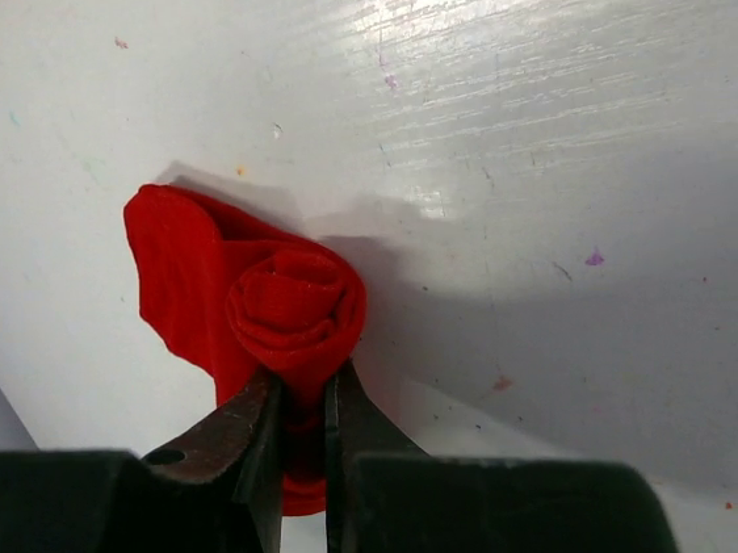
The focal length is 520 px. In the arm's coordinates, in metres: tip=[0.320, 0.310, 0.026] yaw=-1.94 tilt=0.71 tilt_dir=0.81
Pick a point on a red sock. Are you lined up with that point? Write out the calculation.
Red sock: at (292, 301)
Going straight down, the gripper lands at: (340, 337)
Gap right in the image ≈ 0.003 m
Gap up in the image ≈ 0.028 m
Image right, in the arm's axes = (cos(yaw), sin(yaw)) = (cos(-1.94), sin(-1.94)) = (-0.361, -0.933)
Image up, in the arm's axes = (-sin(yaw), cos(yaw)) = (0.933, -0.361)
Move = gap right × image right + gap up × image up = 0.003 × (-0.361, -0.933) + 0.028 × (0.933, -0.361) = (0.025, -0.013) m
Goal = tip + move = (0.320, 0.310) + (0.025, -0.013) = (0.345, 0.297) m
Distance to move = √(0.025² + (-0.013)²) = 0.028 m
Lined up (within 0.02 m)? 0.028 ≥ 0.02, so no
